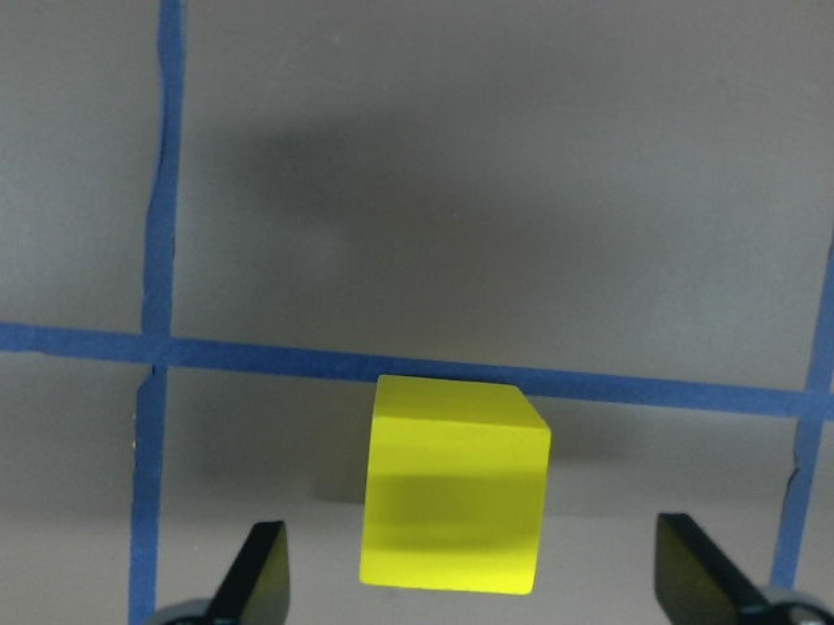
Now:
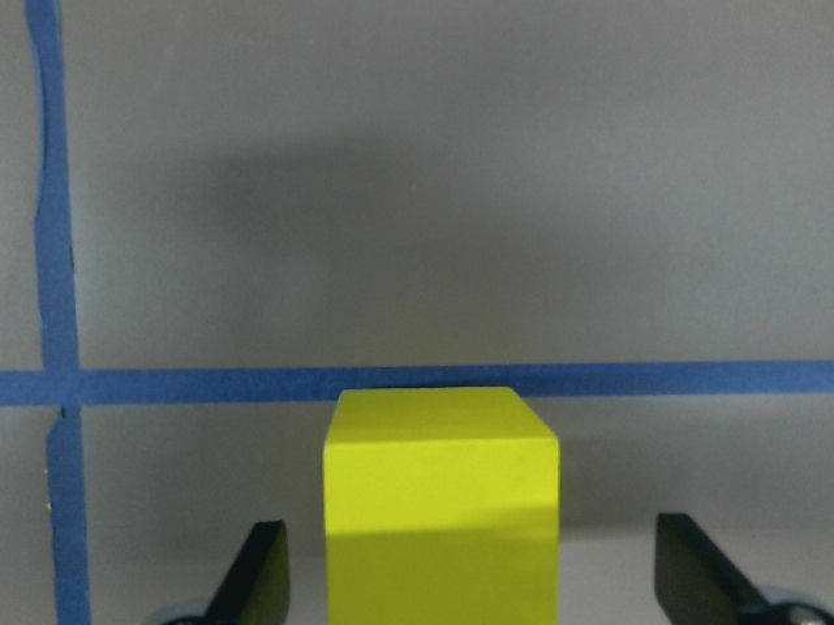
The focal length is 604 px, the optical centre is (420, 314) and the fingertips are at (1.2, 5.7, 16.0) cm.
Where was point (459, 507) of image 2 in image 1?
[470, 473]
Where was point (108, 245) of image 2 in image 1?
[203, 239]
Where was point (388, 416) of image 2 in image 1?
[420, 399]
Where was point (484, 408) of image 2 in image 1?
[494, 400]
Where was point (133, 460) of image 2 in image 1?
[204, 414]
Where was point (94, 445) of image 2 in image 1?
[175, 400]
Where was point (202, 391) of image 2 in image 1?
[267, 364]
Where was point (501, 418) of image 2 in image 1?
[507, 409]
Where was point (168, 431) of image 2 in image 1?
[236, 394]
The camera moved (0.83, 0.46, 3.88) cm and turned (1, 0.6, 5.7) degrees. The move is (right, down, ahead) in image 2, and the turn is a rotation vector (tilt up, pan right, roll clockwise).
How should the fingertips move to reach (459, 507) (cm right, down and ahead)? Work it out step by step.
Match in image 1: (470, 473)
Lens distortion: small
Corrected for the turn = (470, 473) rotated by (-1, -0.6, -5.7) degrees = (480, 479)
Parallax in y = 479 − 507 = -28 px
Pixels from centre = 479 − 314 = 165 px
Depth = (focal length × move down − pixels from centre × move ahead) / parallax = (604 × 0.46 − 165 × 3.88) / (-28) = (277.84 − 640.2) / (-28) = -362.36 / (-28) = 12.9 cm
Right of the camera = (x − centre x) × depth / focal length = (459 − 420) × 12.9 / 604 = 0.8 cm
Down from the camera = (y − centre y) × depth / focal length = (507 − 314) × 12.9 / 604 = 4.1 cm
Offset = (right, down, depth) − fingertips = (0.8, 4.1, 12.9) − (1.2, 5.7, 16.0) = (-0.4, -1.6, -3.1) cm
Between the fingers? no
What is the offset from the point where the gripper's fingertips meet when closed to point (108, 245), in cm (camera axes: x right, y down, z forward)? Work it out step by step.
Match in image 1: (203, 239)
Lens distortion: small
Corrected for the turn = (203, 239) rotated by (-1, -0.6, -5.7) degrees = (190, 272)
Parallax in x = 190 − 108 = 82 px
Pixels from centre = 190 − 420 = -230 px
Depth = (focal length × move right − pixels from centre × move ahead) / parallax = (604 × 0.83 − (-230) × 3.88) / 82 = (501.32 − (-892.4)) / 82 = 1393.72 / 82 = 17.0 cm
Right of the camera = (x − centre x) × depth / focal length = (108 − 420) × 17.0 / 604 = -8.8 cm
Down from the camera = (y − centre y) × depth / focal length = (245 − 314) × 17.0 / 604 = -1.9 cm
Offset = (right, down, depth) − fingertips = (-8.8, -1.9, 17.0) − (1.2, 5.7, 16.0) = (-10.0, -7.6, 1.0) cm
Between the fingers? no
